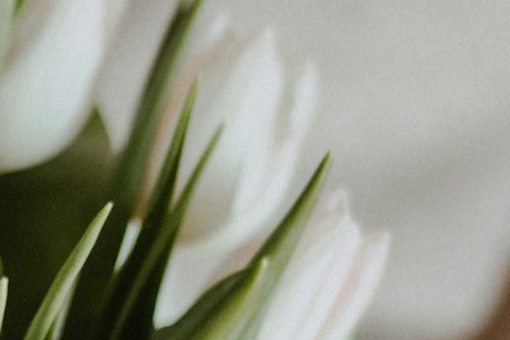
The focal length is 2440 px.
What's the physical length of the pink-tinged tulip petal @ <234, 157>? Report lengths in cm. Number only.
=> 6.4
Tell me if the pink-tinged tulip petal @ <234, 157> would slide into a 5 centimetres opening without touching the sides.
=> yes
I'd like the distance from the camera to the pink-tinged tulip petal @ <234, 157>. Report lengths in cm. Number only.
=> 49.5
